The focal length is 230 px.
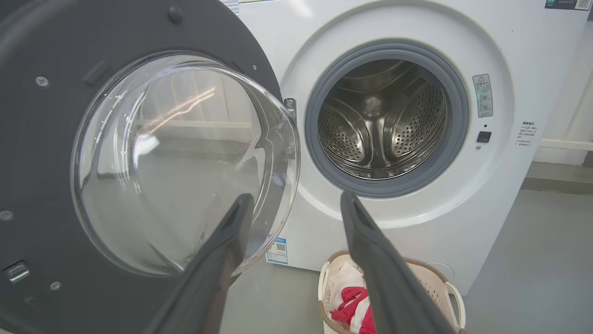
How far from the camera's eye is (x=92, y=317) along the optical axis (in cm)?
19.8

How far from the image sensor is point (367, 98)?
75.1cm

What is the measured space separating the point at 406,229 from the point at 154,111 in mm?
533

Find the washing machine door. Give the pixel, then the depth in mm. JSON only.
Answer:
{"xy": [176, 163], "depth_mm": 225}

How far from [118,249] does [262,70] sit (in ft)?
0.961

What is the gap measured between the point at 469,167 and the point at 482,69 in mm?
185

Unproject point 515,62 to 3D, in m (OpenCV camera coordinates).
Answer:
(0.352, -0.161, 0.349)

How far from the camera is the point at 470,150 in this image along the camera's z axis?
43.4cm

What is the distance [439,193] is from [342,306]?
1.067ft

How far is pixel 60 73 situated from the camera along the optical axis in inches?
6.18

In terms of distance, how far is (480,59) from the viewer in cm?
36.9

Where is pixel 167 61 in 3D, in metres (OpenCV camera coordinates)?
(-0.129, -0.101, 0.222)

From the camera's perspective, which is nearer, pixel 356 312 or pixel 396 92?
pixel 356 312

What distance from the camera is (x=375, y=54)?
0.400m

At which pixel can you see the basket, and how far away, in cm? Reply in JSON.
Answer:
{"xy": [436, 279], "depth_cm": 50.7}

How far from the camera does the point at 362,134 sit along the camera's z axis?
80.9 cm

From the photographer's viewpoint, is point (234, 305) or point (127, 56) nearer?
point (127, 56)

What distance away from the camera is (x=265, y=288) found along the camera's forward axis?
2.084ft

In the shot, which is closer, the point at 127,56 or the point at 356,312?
the point at 127,56
